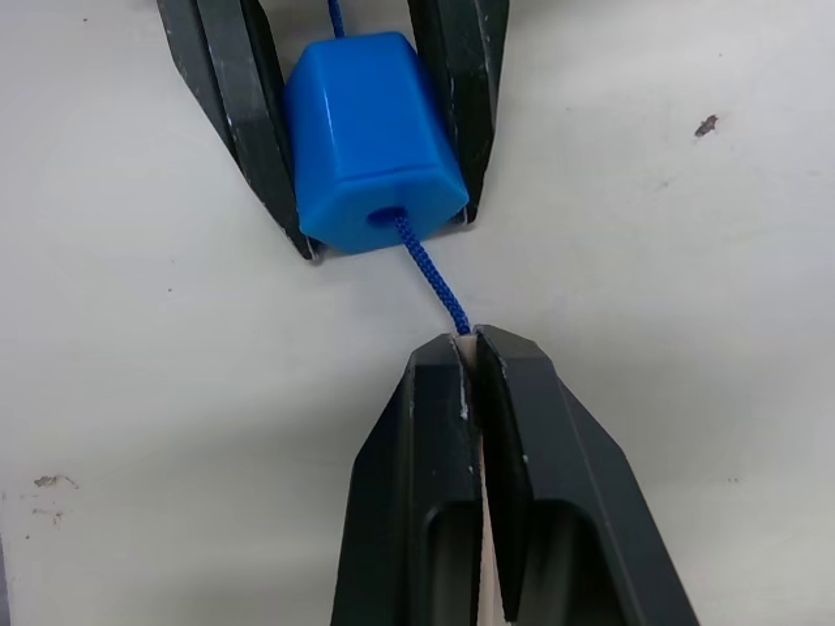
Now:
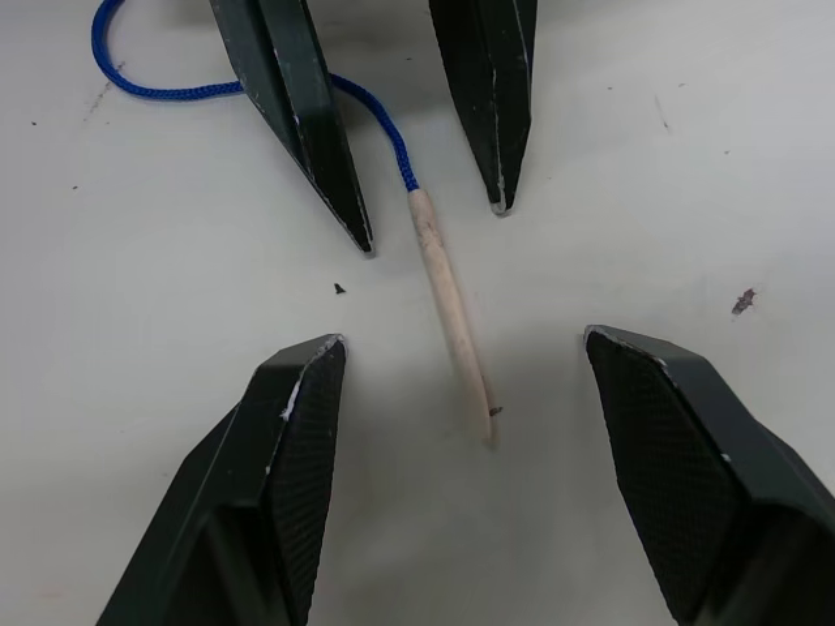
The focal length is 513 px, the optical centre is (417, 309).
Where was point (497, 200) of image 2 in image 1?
moved
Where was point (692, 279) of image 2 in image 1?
[659, 109]
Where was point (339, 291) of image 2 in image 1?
moved
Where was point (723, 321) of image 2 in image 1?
[686, 146]
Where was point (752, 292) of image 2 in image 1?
[715, 122]
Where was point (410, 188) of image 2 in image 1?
moved
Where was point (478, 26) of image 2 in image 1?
moved
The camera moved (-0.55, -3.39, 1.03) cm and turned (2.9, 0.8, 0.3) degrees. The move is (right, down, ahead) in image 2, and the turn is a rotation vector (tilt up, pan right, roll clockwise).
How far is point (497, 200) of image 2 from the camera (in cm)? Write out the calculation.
Match in image 1: it moved, so can't triangulate
Depth by eye ≈ 11.0 cm
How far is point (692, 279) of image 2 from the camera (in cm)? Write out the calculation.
Match in image 1: (659, 109)
Lens distortion: small
With the camera's turn undone = (659, 109) rotated by (-2.9, -0.8, -0.3) degrees = (645, 138)
Parallax in y = 138 - 279 = -141 px
Pixels from centre = 138 - 309 = -171 px
Depth = (focal length · move down - pixels from centre · move ahead) / parallax = (513 · (-3.39) - (-171) · 1.03) / (-141) = (-1739.07 - (-176.13)) / (-141) = -1562.94 / (-141) = 11.1 cm
